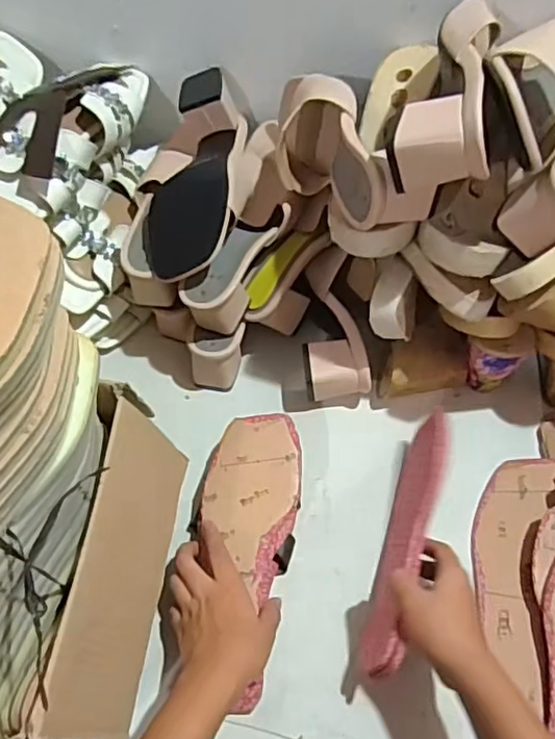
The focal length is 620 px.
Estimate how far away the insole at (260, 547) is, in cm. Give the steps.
Endpoints: (277, 413), (230, 713)
Actual size ~ 27.8 cm
Size in pixels = sqrt((277 - 230)**2 + (713 - 413)**2) = 304 px
Distance from the camera = focal length * actual size / size in pixels = 620 * 27.8 / 304 = 56.7 cm
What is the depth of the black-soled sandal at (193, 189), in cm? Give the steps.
Endpoints: (208, 69), (173, 284)
Actual size ~ 21.9 cm
Size in pixels = sqrt((208 - 173)**2 + (284 - 69)**2) = 218 px
Distance from the camera = focal length * actual size / size in pixels = 620 * 21.9 / 218 = 62.3 cm
